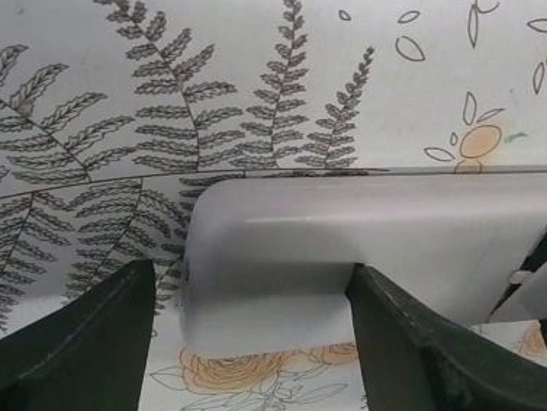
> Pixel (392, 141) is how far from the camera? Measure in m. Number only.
0.149
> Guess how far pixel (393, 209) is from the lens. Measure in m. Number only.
0.142
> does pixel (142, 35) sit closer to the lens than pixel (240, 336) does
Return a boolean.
True
